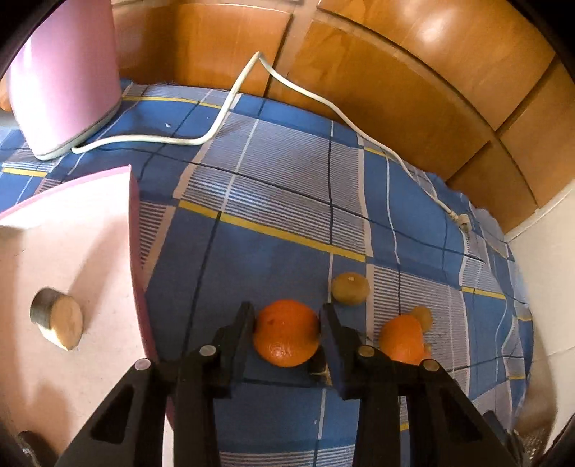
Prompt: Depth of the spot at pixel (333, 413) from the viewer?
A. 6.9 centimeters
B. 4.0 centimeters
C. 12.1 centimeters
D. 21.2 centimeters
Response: C

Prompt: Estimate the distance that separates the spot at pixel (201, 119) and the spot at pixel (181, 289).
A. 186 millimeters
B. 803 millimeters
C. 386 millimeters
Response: A

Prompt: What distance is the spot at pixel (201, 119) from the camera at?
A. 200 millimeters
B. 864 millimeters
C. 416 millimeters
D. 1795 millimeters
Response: A

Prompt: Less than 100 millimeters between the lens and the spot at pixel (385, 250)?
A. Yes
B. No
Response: B

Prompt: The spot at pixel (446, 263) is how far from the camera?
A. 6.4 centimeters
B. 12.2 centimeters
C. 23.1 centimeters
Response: C

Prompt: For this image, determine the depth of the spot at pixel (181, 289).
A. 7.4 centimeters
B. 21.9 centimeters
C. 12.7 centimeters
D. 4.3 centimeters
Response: C

